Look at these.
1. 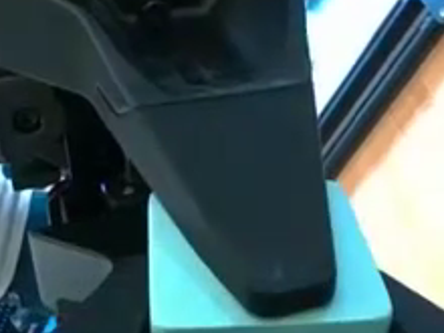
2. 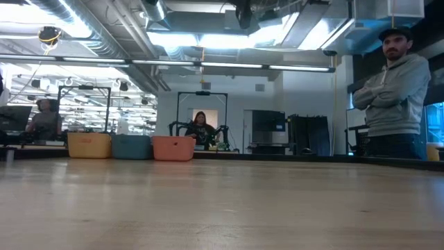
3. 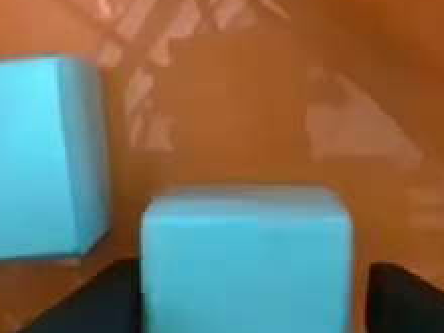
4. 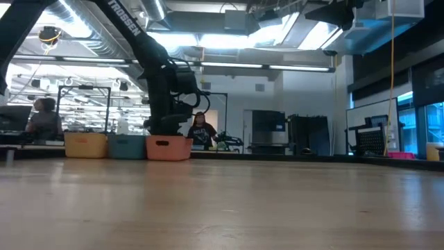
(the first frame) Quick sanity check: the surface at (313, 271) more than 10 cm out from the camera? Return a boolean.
false
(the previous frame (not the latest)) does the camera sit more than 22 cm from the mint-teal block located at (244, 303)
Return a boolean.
false
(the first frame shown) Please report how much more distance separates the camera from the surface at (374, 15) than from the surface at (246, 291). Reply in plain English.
Behind the surface at (246, 291), at a greater camera distance, sits the surface at (374, 15), by 63.1 cm.
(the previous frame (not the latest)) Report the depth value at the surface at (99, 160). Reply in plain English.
The estimated depth of the surface at (99, 160) from the camera is 11.8 cm.
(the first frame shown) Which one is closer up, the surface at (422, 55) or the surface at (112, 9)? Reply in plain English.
Of the surface at (422, 55) and the surface at (112, 9), the one in front from the camera's view is the surface at (112, 9).
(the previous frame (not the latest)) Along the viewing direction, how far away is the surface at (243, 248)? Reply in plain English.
From where the picture was taken, the surface at (243, 248) is about 9.5 cm away.
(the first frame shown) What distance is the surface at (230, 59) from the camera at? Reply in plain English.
The distance from the camera to the surface at (230, 59) is 11.5 cm.
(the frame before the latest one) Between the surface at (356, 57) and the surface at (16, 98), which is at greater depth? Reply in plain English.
Of the pair the surface at (356, 57) and the surface at (16, 98), the one farther out is the surface at (356, 57).
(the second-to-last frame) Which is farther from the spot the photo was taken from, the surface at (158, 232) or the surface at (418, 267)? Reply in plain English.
Between the surface at (158, 232) and the surface at (418, 267), the more distant from the lens is the surface at (418, 267).
